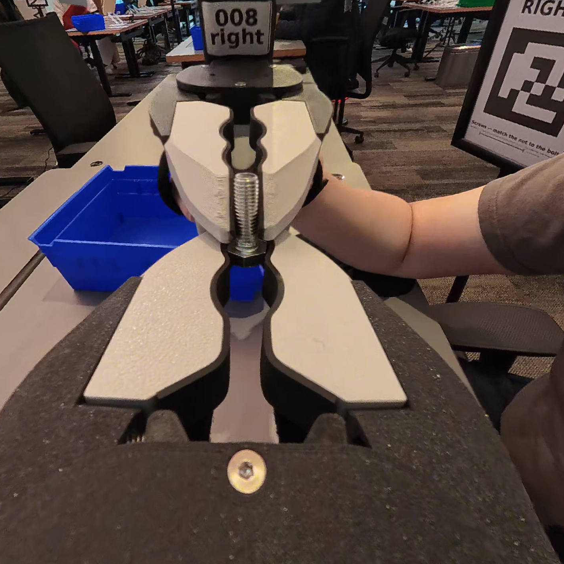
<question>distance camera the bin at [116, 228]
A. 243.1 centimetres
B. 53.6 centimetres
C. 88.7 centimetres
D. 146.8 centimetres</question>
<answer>B.</answer>
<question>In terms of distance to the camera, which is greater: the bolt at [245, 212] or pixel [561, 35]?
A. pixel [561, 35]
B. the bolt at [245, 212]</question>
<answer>A.</answer>
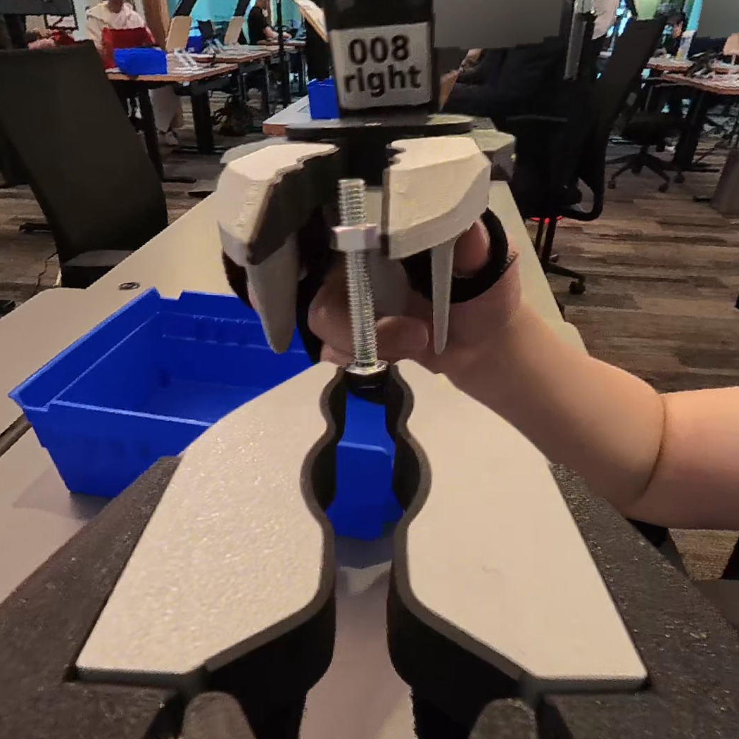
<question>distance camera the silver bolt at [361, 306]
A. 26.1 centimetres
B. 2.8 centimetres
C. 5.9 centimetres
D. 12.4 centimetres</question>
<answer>D.</answer>
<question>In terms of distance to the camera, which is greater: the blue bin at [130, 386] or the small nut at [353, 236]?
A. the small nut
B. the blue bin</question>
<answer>B.</answer>
